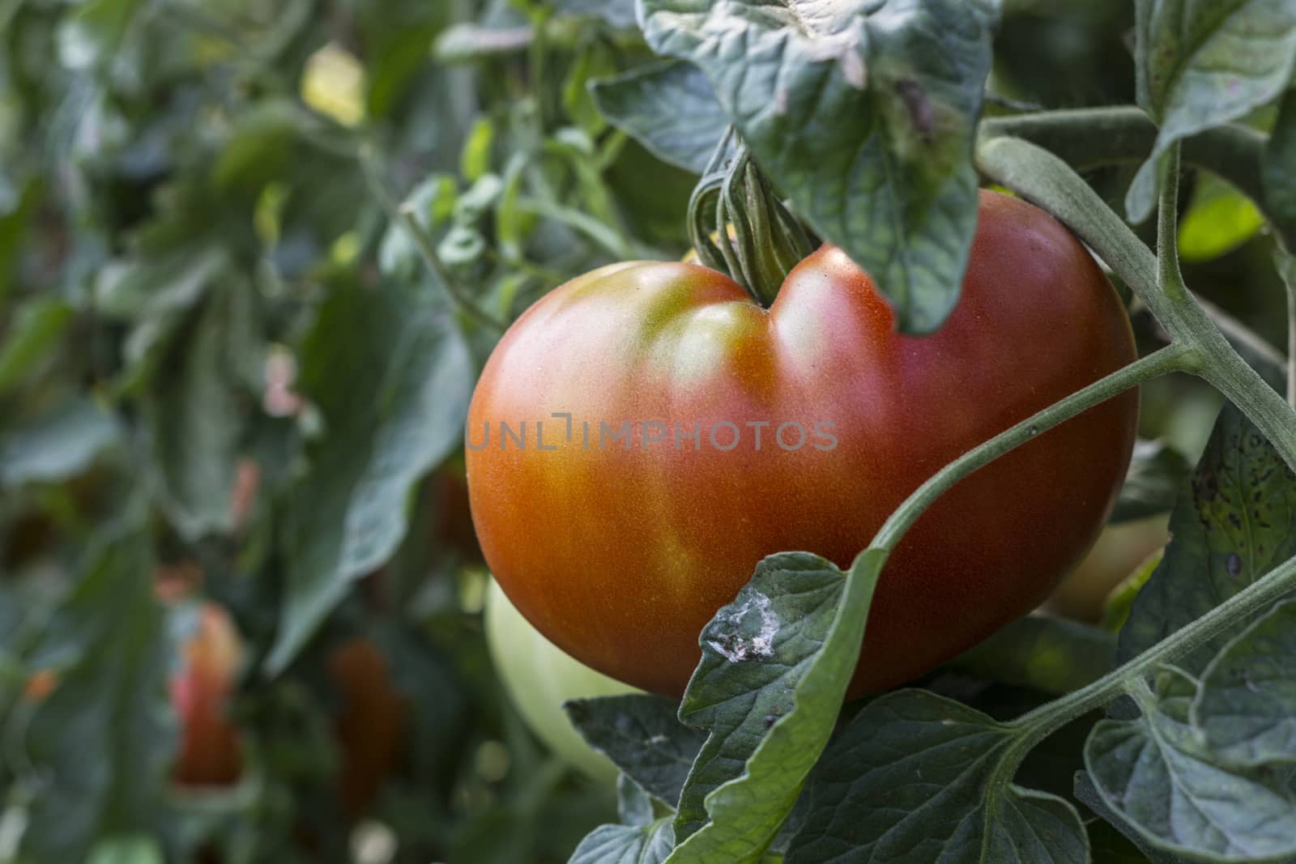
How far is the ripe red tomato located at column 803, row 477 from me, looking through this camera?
About 23.9 cm
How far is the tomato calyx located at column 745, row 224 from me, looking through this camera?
About 25.6 cm
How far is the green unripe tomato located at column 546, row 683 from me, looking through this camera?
About 33.3 cm
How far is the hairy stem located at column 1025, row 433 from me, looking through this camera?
About 22.7 cm
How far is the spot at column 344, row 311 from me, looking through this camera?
About 43.6 cm
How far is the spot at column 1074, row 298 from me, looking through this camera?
About 24.2 cm
